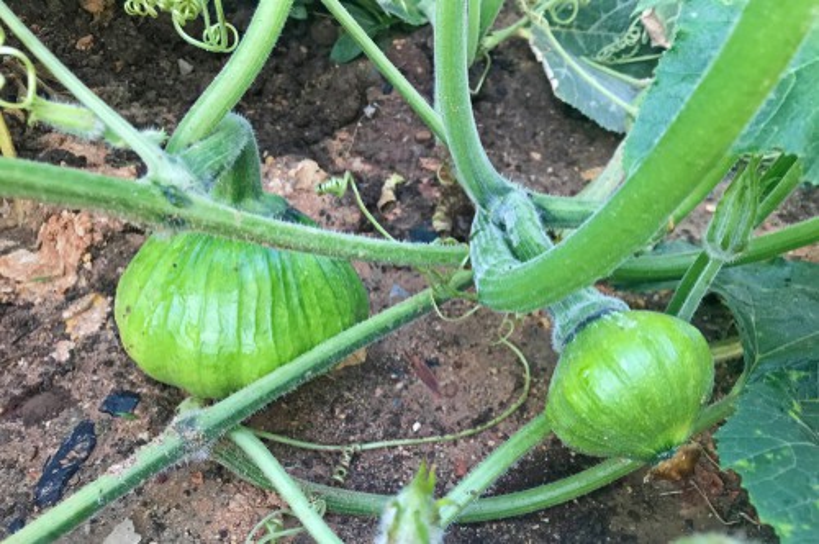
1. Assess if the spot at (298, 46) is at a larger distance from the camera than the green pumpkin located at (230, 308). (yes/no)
yes
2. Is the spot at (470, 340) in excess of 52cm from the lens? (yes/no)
yes
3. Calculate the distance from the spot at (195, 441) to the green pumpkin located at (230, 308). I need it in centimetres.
8cm
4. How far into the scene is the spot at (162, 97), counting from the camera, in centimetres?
99cm
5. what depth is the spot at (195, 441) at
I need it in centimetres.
73cm
